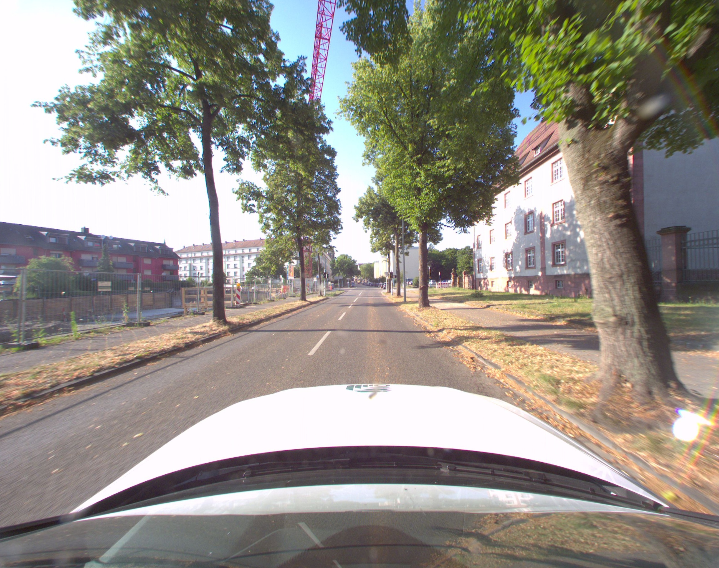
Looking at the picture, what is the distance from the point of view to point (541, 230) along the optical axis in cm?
2356

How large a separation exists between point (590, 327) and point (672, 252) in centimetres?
1111

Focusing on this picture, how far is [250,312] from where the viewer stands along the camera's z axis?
1443cm

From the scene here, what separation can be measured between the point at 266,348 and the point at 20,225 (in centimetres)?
7728

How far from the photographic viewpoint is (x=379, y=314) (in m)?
13.6

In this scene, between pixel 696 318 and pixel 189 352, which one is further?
pixel 696 318

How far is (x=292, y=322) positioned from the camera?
11.4 meters

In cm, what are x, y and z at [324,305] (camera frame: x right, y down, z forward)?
(-299, 173, 2038)

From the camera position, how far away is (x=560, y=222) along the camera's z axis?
21.2m

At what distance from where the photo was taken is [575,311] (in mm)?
10062

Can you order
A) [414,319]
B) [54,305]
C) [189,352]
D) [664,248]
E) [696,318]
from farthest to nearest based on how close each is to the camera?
[54,305]
[664,248]
[414,319]
[696,318]
[189,352]

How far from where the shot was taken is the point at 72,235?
185 feet

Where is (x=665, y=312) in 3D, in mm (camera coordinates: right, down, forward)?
(9624, 937, 8616)

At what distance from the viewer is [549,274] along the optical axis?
22.5 metres

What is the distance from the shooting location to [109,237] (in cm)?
6349

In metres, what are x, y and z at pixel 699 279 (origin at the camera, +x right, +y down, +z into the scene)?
(18.95, -0.18, 15.23)

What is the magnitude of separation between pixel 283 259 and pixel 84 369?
57.0 ft

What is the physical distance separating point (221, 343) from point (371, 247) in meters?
34.3

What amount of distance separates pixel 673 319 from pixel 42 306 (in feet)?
192

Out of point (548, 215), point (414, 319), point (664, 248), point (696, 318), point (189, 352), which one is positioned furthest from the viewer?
point (548, 215)

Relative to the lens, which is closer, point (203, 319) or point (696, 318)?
point (696, 318)

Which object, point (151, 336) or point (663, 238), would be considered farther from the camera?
point (663, 238)

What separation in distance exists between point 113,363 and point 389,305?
15.8m
